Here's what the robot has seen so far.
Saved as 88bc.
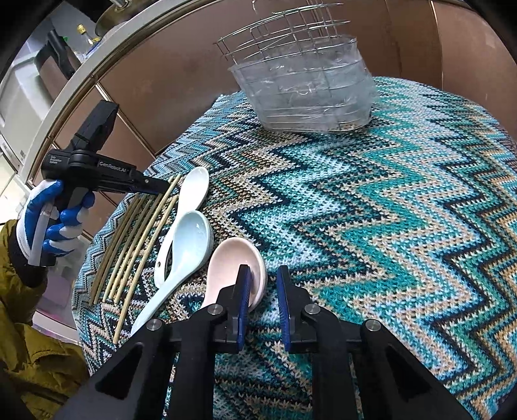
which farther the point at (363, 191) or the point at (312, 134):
point at (312, 134)
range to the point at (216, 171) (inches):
9
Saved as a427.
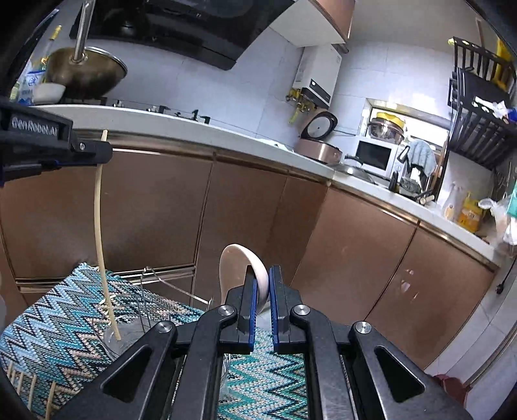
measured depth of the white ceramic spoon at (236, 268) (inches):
6
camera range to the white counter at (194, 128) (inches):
15
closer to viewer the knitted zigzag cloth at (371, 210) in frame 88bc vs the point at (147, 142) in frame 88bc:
knitted zigzag cloth at (371, 210) in frame 88bc
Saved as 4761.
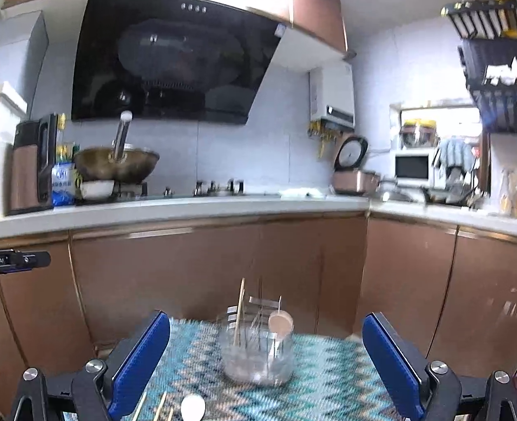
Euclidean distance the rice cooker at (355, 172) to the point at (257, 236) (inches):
39
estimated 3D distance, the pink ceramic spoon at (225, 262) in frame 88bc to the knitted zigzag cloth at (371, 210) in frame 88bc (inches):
4
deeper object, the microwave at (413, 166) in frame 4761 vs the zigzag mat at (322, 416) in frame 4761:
microwave
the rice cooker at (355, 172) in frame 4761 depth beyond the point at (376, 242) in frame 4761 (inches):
16
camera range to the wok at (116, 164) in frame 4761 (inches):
27
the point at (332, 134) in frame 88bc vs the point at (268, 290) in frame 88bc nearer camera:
point at (268, 290) in frame 88bc
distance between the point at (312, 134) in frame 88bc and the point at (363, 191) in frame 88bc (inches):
4
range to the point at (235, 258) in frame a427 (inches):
6
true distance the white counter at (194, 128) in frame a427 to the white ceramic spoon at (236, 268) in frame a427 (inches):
14
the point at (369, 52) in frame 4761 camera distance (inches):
62
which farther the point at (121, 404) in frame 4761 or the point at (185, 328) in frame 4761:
point at (185, 328) in frame 4761
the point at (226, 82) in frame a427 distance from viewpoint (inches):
35
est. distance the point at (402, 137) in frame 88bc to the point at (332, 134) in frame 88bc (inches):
3
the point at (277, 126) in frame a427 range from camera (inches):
49
